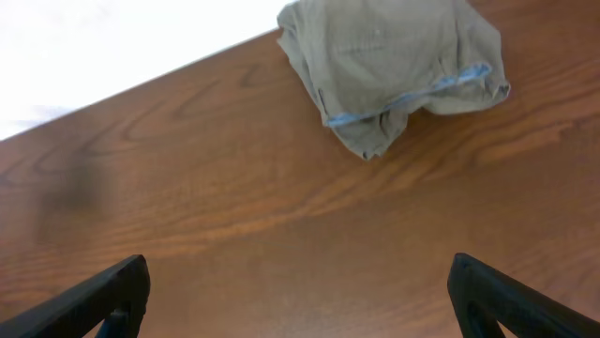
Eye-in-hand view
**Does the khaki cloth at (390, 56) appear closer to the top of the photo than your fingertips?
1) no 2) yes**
2

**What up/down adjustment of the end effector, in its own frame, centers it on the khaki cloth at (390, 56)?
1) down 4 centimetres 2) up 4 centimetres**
2

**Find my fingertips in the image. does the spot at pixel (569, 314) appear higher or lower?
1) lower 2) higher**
1

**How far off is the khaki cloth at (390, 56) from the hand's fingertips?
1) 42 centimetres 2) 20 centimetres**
1

